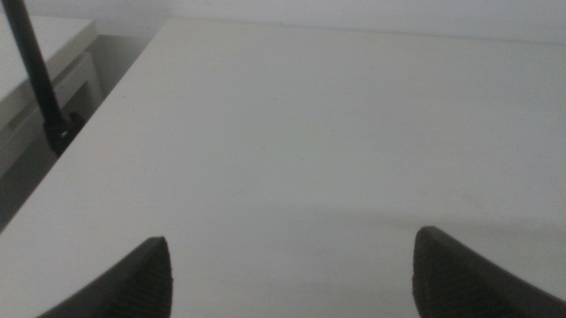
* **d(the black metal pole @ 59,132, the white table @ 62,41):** 174 millimetres
